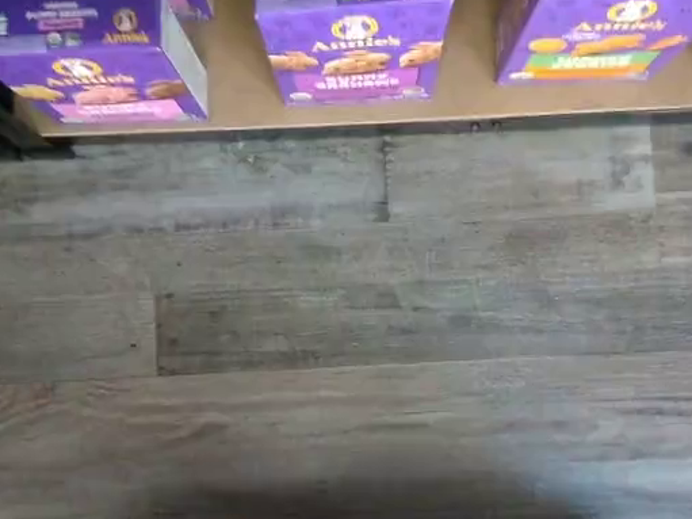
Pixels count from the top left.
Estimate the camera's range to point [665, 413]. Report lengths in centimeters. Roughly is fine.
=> The depth is 79 centimeters.
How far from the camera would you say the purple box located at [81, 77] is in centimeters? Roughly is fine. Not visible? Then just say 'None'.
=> The depth is 62 centimeters.
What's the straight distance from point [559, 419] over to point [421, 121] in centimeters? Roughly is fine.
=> About 32 centimeters.
